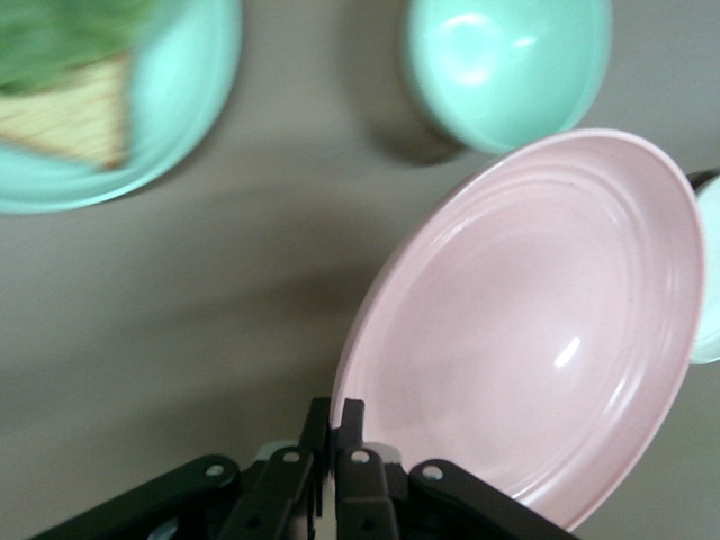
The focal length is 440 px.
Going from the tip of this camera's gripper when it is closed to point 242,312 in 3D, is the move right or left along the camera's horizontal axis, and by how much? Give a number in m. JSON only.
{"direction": "left", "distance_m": 0.069}

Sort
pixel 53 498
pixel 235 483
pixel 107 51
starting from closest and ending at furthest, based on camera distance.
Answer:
pixel 235 483, pixel 107 51, pixel 53 498

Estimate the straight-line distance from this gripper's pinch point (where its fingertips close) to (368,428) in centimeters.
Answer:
1.3

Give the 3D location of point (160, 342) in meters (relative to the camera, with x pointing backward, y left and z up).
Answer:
(-0.272, 0.127, -0.042)

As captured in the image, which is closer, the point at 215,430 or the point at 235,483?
the point at 235,483

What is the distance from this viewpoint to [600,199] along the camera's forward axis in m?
0.181

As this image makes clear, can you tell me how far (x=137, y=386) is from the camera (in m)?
0.273

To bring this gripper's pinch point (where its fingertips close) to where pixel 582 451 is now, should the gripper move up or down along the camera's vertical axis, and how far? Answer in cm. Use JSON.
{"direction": "down", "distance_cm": 2.8}

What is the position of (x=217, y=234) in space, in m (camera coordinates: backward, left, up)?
(-0.270, 0.091, 0.025)

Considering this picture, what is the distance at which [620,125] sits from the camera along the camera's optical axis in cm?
36.6

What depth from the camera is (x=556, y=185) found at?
0.170m

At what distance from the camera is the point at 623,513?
488 mm

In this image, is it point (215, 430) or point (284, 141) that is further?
point (215, 430)

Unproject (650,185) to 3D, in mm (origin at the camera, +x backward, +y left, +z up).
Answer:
(-176, -117, 37)

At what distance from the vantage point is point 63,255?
24.3 centimetres

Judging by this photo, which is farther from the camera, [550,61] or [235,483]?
[550,61]

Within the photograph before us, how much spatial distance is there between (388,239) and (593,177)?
0.523 feet

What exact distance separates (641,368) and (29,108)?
0.328 m

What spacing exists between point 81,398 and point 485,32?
35.0 cm

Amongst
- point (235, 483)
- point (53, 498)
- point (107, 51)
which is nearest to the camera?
point (235, 483)

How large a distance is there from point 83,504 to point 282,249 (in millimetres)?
206

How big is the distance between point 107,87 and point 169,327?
0.139m

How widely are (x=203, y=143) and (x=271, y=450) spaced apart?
0.634ft

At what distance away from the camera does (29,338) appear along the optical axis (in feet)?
0.807

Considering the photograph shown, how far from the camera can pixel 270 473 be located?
0.370 ft

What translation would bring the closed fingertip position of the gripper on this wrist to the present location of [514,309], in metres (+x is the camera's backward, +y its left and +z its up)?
(-0.020, -0.074, 0.047)

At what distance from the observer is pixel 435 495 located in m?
0.103
